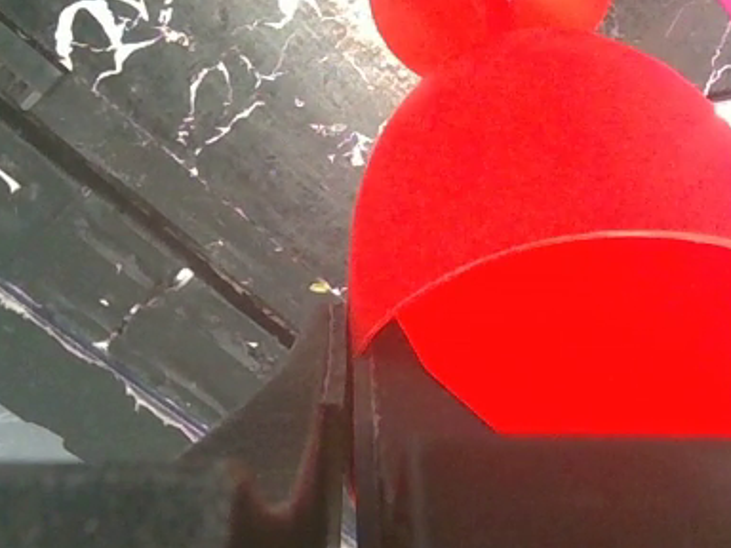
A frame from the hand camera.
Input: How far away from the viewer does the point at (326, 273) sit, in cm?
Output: 33
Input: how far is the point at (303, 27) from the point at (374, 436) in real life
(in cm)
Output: 21
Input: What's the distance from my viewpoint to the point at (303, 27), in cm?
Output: 27
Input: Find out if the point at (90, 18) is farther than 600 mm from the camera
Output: no
